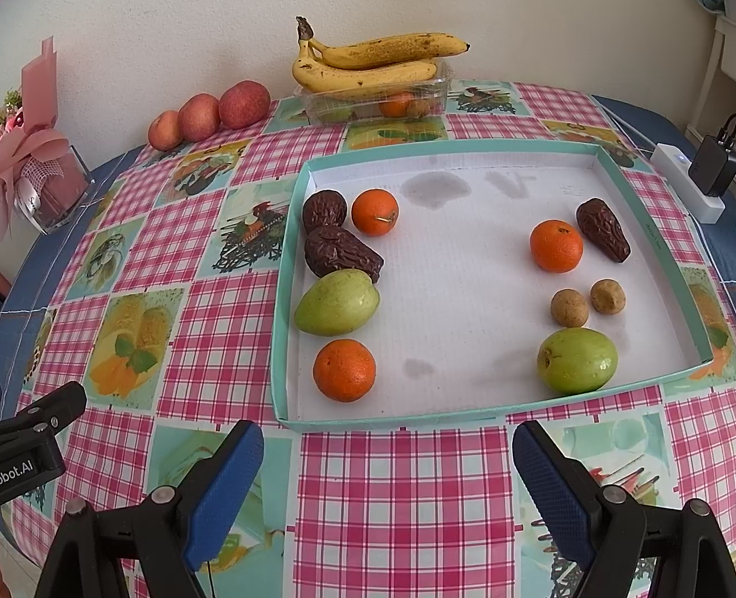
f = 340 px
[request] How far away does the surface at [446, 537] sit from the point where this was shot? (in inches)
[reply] 5.7 inches from the camera.
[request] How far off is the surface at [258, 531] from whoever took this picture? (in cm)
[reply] I'd say 15.8 centimeters.
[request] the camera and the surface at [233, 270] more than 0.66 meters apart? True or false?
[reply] False.
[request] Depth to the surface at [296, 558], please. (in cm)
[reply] Depth: 14.6 centimeters.
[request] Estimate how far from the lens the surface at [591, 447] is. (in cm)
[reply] Looks like 15.7 centimeters.
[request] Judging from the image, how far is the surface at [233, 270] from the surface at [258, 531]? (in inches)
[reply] It comes to 8.0 inches.
